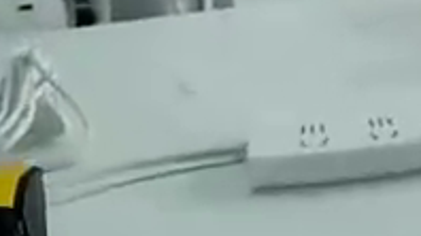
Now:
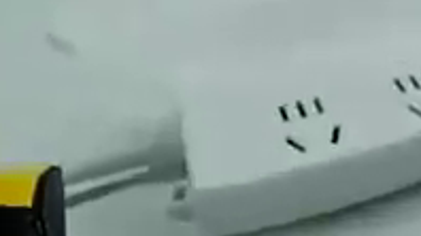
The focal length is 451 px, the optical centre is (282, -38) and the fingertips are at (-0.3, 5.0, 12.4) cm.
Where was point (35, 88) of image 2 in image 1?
[170, 113]
